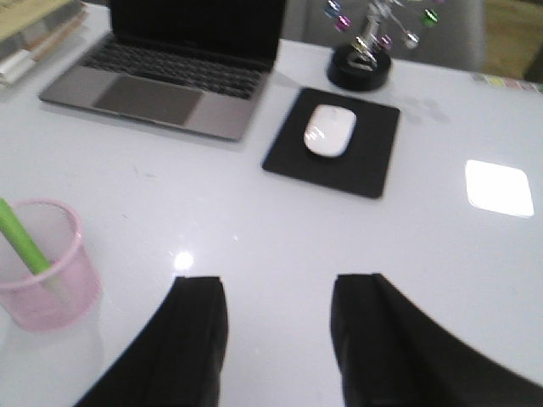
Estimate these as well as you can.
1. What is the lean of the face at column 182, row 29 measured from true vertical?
9 degrees
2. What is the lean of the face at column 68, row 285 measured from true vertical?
5 degrees
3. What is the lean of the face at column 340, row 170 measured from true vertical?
90 degrees
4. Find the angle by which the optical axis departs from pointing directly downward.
40 degrees
